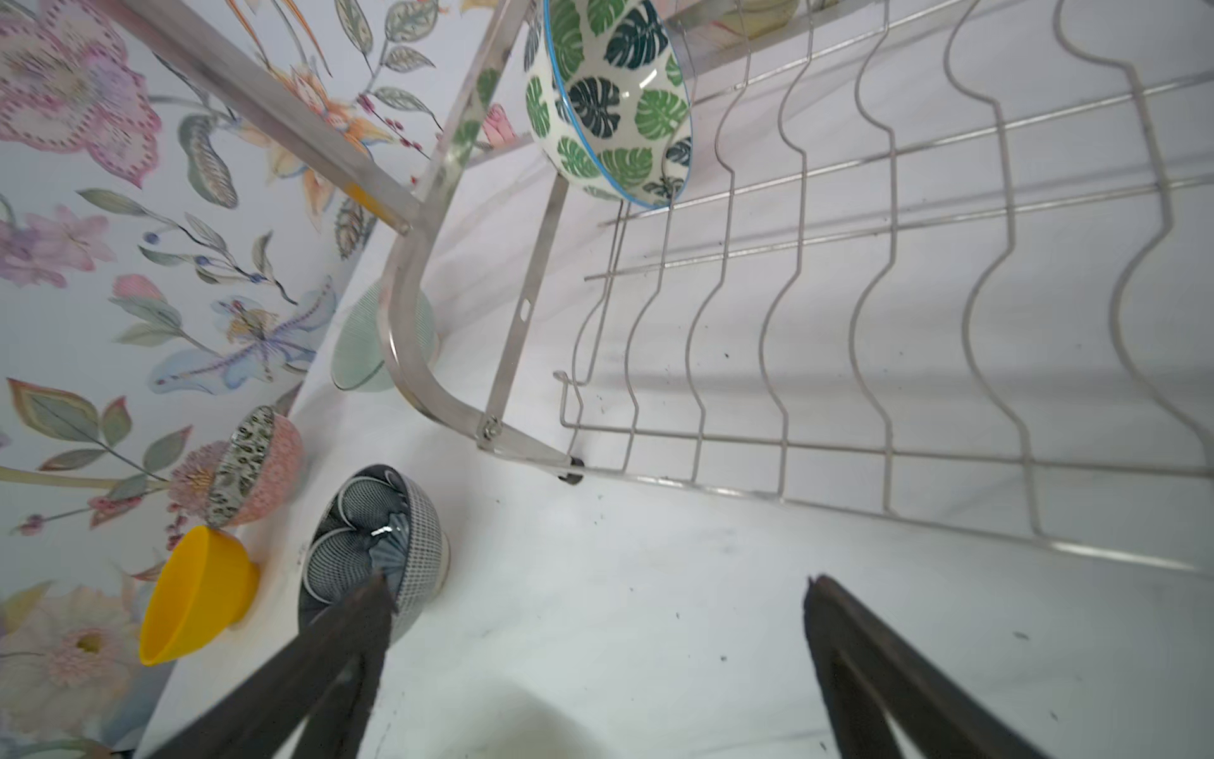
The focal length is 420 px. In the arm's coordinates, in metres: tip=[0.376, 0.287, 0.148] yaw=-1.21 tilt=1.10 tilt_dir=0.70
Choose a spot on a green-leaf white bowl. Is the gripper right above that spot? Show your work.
Green-leaf white bowl: pixel (607, 105)
Going straight down, the gripper lands at: (747, 612)
Error right in the image ≈ -0.015 m
Error up in the image ≈ 0.263 m
Image right, in the arm's axes = (cos(yaw), sin(yaw)) = (cos(-1.21), sin(-1.21)) = (0.353, -0.936)
Image up, in the arm's axes = (-sin(yaw), cos(yaw)) = (0.936, 0.353)
Move = error right * image right + error up * image up = -0.015 * (0.353, -0.936) + 0.263 * (0.936, 0.353) = (0.241, 0.107) m
Target = tip + move = (0.376, 0.287) + (0.241, 0.107) = (0.617, 0.394) m
Distance to move = sqrt(0.241^2 + 0.107^2) = 0.264 m
Lined up (within 0.02 m)? 0.264 >= 0.02, so no
